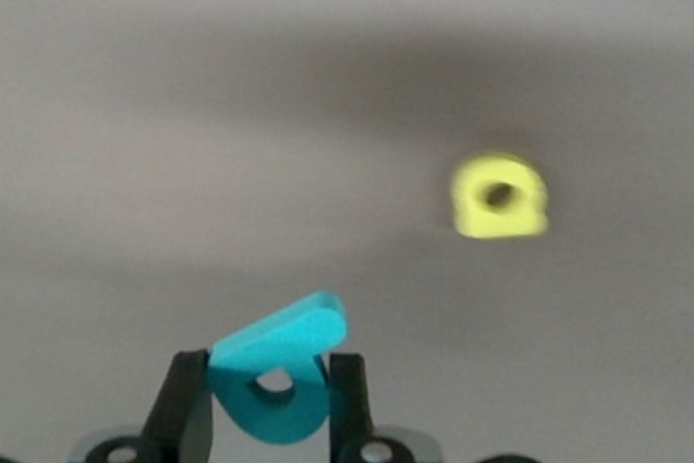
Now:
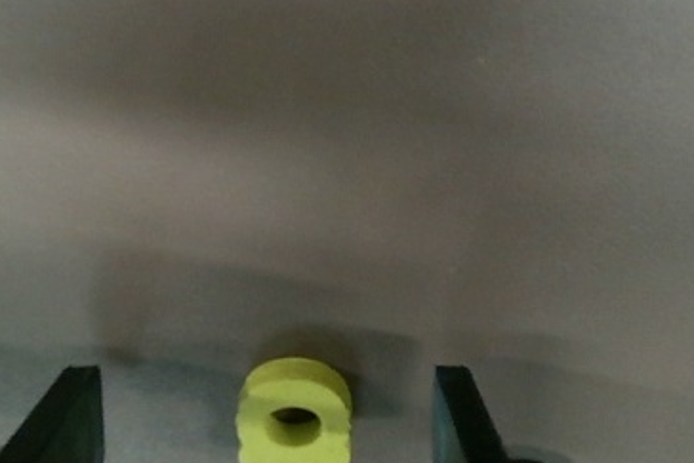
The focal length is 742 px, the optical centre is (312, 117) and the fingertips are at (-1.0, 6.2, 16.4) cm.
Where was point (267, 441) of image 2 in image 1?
[480, 210]
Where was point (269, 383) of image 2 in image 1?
[480, 163]
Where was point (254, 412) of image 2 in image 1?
[468, 188]
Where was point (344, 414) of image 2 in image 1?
[539, 185]
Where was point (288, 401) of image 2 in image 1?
[494, 178]
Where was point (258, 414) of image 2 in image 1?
[471, 190]
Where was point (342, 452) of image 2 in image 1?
[541, 217]
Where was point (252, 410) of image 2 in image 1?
[466, 187]
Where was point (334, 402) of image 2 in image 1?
[531, 177]
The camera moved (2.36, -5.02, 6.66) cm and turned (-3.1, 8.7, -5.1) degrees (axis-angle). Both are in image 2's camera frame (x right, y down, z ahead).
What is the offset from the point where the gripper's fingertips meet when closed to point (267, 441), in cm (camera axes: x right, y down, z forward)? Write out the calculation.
Same point in image 1: (480, 210)
Lens distortion: small
With the camera's turn undone = (480, 210) rotated by (3.1, -8.7, 5.1) degrees = (357, 177)
Disparity in y = 177 - 441 = -264 px
Pixels from centre = 177 - 117 = 60 px
Depth = (focal length * move down - pixels from centre * move ahead) / disparity = (742 * (-5.02) - 60 * 6.66) / (-264) = (-3724.84 - 399.6) / (-264) = -4124.44 / (-264) = 15.6 cm
Right of the camera = (x - centre x) * depth / focal length = (267 - 312) * 15.6 / 742 = -0.9 cm
Down from the camera = (y - centre y) * depth / focal length = (441 - 117) * 15.6 / 742 = 6.8 cm
From the fingertips = (right, down, depth) - fingertips = (-0.9, 6.8, 15.6) - (-1.0, 6.2, 16.4) = (0.1, 0.6, -0.8) cm
Between the fingers? yes
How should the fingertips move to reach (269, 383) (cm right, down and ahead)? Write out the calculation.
Same point in image 1: (480, 163)
Lens distortion: small
With the camera's turn undone = (480, 163) rotated by (3.1, -8.7, 5.1) degrees = (362, 132)
Disparity in y = 132 - 383 = -251 px
Pixels from centre = 132 - 117 = 15 px
Depth = (focal length * move down - pixels from centre * move ahead) / disparity = (742 * (-5.02) - 15 * 6.66) / (-251) = (-3724.84 - 99.9) / (-251) = -3824.74 / (-251) = 15.2 cm
Right of the camera = (x - centre x) * depth / focal length = (269 - 312) * 15.2 / 742 = -0.9 cm
Down from the camera = (y - centre y) * depth / focal length = (383 - 117) * 15.2 / 742 = 5.4 cm
From the fingertips = (right, down, depth) - fingertips = (-0.9, 5.4, 15.2) - (-1.0, 6.2, 16.4) = (0.1, -0.8, -1.2) cm
Between the fingers? yes
